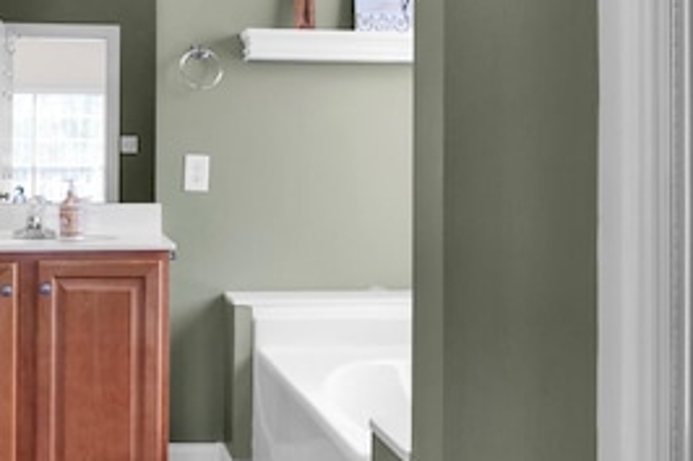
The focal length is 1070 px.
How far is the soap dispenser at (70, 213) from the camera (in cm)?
333.6
